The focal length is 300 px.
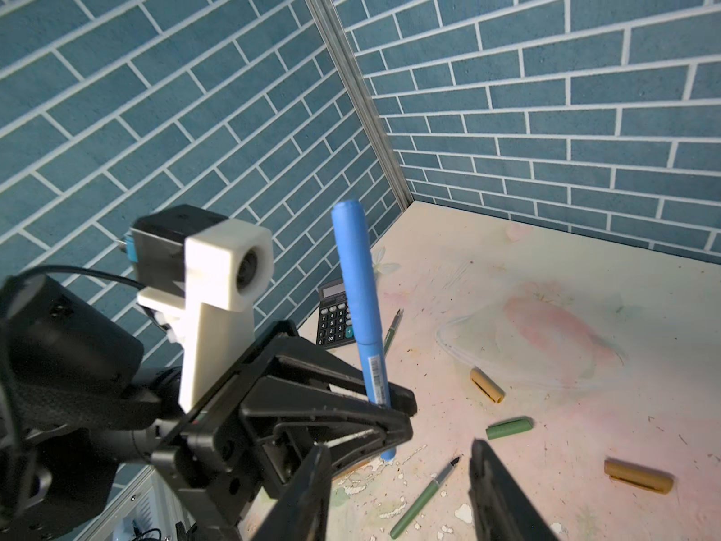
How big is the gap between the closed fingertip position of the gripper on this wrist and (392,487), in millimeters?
391

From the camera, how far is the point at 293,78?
62.8 centimetres

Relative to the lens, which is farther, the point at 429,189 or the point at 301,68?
the point at 429,189

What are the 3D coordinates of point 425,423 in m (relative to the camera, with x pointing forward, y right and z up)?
(0.439, 0.099, -0.214)

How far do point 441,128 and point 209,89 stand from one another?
41.9 centimetres

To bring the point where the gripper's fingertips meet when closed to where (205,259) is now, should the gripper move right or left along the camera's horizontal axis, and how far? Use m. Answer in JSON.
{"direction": "left", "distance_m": 0.068}

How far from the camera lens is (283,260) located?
71.7 cm

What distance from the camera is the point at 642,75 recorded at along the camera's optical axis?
1.058ft

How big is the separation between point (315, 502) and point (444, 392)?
1.392ft

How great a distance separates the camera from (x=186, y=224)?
13.5 cm

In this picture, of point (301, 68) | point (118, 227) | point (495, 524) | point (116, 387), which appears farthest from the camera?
point (301, 68)

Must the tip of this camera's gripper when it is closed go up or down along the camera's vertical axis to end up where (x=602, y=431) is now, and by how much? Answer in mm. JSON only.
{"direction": "down", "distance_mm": 127}

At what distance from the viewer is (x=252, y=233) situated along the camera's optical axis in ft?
0.450

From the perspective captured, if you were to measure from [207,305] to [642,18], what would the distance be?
1.547ft

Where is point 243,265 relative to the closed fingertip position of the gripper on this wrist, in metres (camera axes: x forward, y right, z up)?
(0.044, -0.059, 0.056)

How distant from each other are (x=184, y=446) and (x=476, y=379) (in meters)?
0.395

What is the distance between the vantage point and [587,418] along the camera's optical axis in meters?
0.343

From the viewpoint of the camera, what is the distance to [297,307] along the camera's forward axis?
77.1cm

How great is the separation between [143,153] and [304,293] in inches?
15.33

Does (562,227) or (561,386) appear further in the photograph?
(562,227)

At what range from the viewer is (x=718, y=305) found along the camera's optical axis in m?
0.343

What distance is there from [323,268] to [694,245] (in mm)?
698

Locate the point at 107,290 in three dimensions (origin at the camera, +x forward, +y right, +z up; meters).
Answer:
(0.552, -0.410, -0.032)

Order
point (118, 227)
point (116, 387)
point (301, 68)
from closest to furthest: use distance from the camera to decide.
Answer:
point (116, 387) → point (118, 227) → point (301, 68)

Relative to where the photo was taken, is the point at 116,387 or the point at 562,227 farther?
the point at 562,227

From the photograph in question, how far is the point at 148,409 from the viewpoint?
6.64 inches

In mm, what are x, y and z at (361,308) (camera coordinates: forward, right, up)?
(123, 1, -15)
